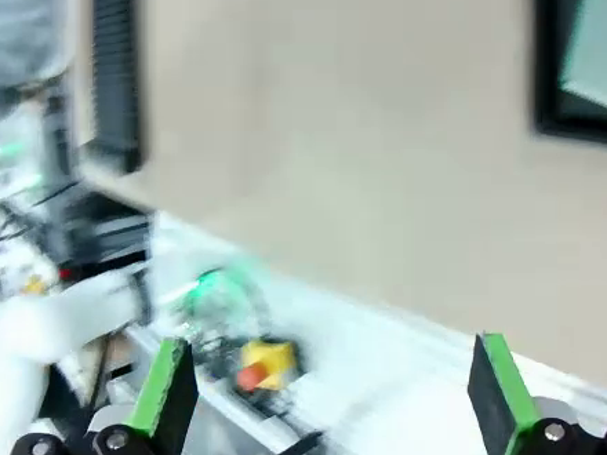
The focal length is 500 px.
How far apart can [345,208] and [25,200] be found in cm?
170.7

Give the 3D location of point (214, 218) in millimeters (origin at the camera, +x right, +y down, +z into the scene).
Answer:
(-121, -12, 668)

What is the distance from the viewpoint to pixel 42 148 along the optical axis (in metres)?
1.713

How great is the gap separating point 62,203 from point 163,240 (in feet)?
3.292

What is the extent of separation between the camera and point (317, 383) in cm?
84.1

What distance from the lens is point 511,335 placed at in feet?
1.313

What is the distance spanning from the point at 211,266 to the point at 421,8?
704mm

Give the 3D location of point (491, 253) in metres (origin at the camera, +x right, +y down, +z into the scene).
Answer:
(0.158, 0.022, 0.397)

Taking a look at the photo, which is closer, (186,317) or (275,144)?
(275,144)

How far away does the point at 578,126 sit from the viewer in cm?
29.8

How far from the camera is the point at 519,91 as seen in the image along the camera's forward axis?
344 millimetres

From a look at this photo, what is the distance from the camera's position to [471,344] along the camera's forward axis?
59.8 cm

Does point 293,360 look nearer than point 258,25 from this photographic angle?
No

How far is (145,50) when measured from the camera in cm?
69.7

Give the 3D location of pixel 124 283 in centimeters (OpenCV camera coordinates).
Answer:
(-34.8, 11.0, 92.1)

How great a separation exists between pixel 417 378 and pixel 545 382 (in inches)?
7.75

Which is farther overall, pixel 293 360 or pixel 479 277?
pixel 293 360

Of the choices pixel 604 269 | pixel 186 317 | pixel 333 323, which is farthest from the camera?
pixel 186 317

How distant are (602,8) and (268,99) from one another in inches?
14.27

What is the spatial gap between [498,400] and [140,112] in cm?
72.8

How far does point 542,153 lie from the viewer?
34.4 cm

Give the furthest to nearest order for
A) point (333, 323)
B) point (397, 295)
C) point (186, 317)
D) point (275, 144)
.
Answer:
point (186, 317) > point (333, 323) > point (275, 144) > point (397, 295)

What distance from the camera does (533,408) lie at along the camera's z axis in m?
0.099
